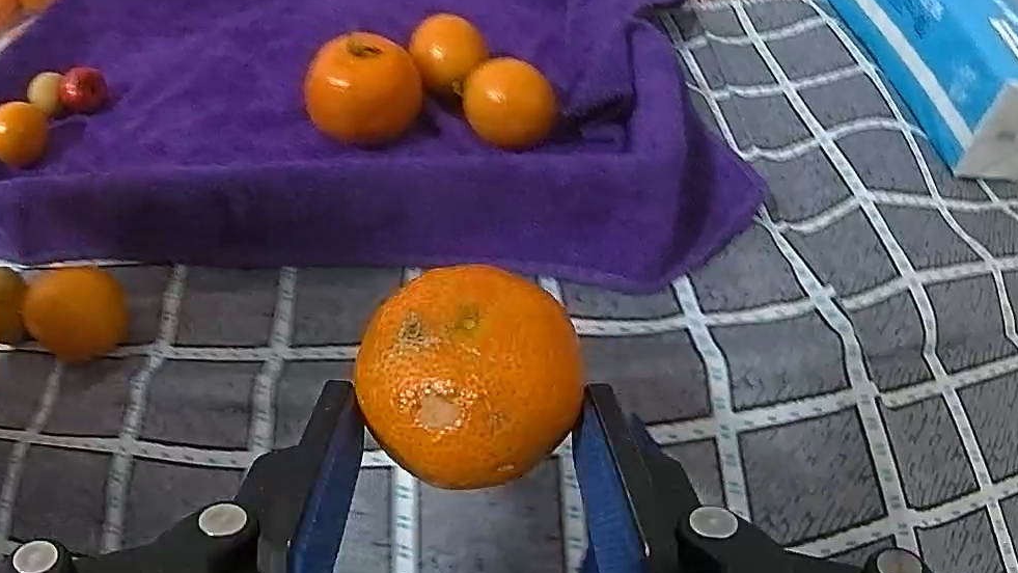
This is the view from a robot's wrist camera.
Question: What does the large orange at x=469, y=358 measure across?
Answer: Just about 0.039 meters.

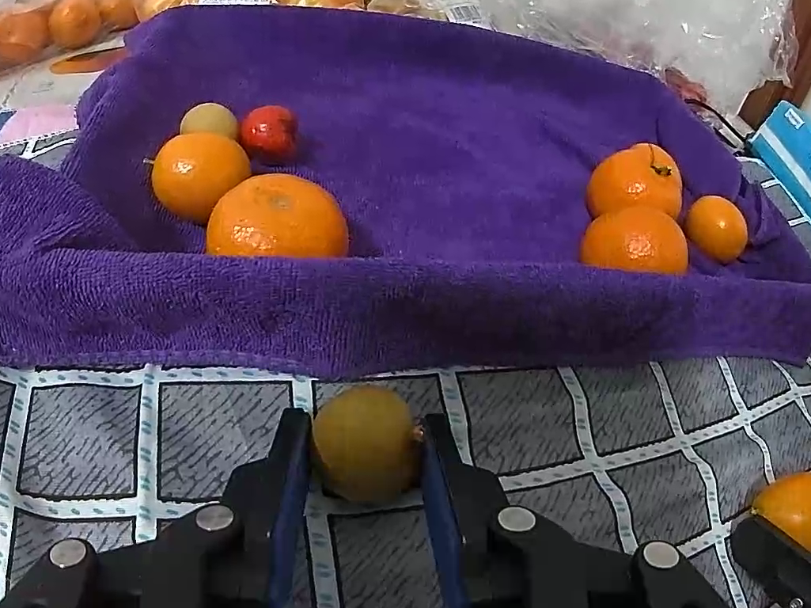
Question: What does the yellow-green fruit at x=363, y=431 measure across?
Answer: Just about 0.023 meters.

